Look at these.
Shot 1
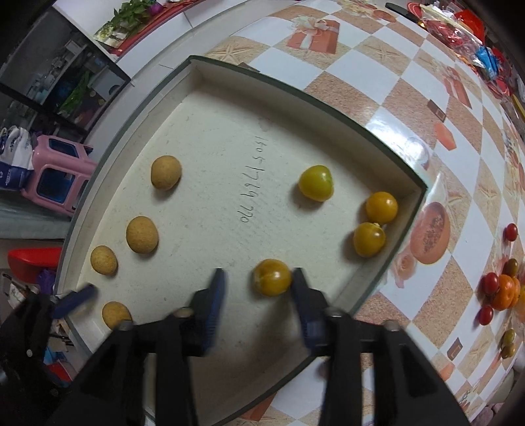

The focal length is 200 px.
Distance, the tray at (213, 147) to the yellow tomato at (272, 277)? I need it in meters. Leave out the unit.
0.101
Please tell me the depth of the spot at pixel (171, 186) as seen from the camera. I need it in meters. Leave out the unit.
0.133
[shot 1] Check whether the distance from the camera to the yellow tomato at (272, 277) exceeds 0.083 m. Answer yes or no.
Yes
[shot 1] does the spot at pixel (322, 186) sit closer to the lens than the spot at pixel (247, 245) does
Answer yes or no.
Yes
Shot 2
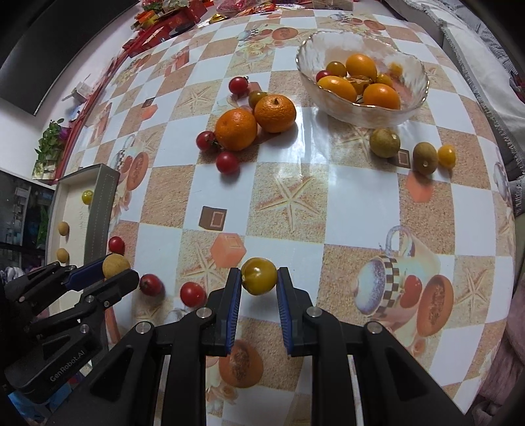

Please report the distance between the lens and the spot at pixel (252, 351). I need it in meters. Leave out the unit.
0.143
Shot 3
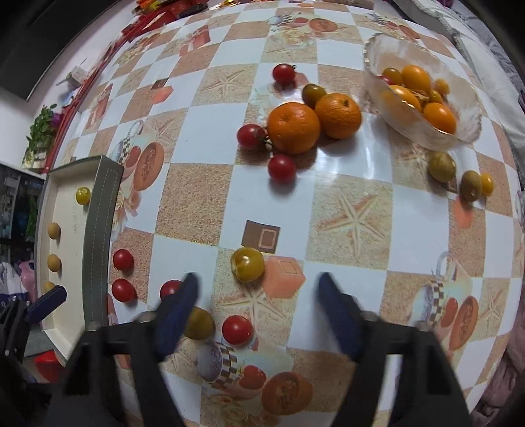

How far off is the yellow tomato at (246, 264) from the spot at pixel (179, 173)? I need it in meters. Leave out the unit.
0.102
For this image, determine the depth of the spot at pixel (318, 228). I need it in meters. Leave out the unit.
0.135
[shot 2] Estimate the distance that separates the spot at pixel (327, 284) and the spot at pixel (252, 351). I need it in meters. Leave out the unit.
0.082
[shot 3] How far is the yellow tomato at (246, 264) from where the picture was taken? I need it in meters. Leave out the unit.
0.123
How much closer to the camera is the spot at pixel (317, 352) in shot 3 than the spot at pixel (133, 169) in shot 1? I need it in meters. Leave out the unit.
0.033
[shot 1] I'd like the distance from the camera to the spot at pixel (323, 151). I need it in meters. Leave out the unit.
0.129
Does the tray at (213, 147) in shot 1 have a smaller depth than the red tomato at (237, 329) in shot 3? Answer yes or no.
No
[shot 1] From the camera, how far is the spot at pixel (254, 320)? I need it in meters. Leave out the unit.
0.127
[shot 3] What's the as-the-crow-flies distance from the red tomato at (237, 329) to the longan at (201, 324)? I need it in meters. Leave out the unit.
0.025
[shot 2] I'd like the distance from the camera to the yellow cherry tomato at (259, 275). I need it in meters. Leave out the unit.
0.109
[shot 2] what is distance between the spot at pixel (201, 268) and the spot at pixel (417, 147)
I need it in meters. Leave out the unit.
0.213
